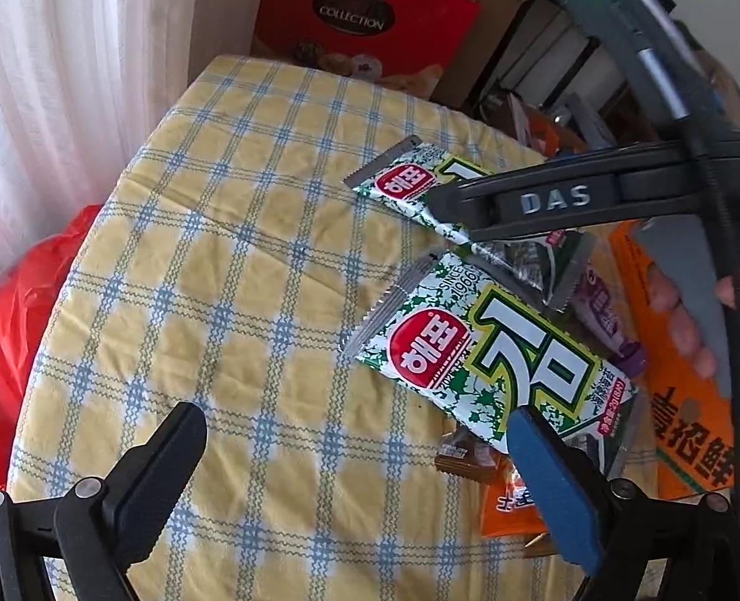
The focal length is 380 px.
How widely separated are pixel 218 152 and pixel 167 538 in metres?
0.209

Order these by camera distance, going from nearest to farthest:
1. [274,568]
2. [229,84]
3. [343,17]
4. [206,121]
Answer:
[274,568] < [206,121] < [229,84] < [343,17]

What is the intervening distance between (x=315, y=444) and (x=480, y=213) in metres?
0.112

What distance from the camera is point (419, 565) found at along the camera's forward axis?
0.458 ft

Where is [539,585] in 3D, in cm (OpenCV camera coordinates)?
(9.2, 15.0, 14.7)

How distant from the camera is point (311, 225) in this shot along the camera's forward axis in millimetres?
203

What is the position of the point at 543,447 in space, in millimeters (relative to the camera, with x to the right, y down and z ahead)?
(43, 36, 84)

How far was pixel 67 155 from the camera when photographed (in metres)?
0.238

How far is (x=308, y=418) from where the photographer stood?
0.520 feet

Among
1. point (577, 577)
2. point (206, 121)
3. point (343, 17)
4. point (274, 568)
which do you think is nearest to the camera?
point (274, 568)

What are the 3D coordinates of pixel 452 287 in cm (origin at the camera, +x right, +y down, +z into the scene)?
(3.8, -0.6, 17.6)

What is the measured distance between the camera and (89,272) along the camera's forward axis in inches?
5.99

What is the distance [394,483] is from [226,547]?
77 mm

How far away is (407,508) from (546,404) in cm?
7.6

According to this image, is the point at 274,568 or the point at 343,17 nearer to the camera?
the point at 274,568

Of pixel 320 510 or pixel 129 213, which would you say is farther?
pixel 129 213

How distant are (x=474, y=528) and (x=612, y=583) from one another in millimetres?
130

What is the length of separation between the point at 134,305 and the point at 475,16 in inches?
21.18

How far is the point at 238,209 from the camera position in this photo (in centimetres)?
19.3

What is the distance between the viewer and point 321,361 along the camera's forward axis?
0.170m

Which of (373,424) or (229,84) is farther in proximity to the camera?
(229,84)

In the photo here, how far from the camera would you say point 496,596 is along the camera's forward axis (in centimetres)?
13.9

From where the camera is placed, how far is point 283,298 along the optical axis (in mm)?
179
